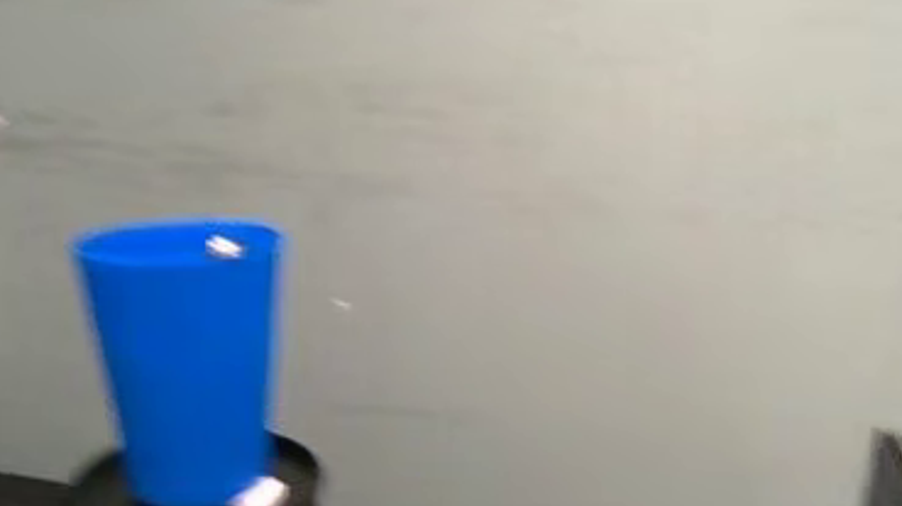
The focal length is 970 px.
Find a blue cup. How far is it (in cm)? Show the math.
Pixel: (182, 294)
Endpoints: (106, 366), (270, 366)
Size in the image = 270 - 106 = 164 px
Physical size ≈ 4.8 cm
Depth = focal length * physical size / size in the image = 970 * 4.8 / 164 = 28.4 cm
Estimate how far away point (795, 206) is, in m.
0.673
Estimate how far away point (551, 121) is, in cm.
70.4
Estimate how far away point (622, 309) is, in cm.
72.9
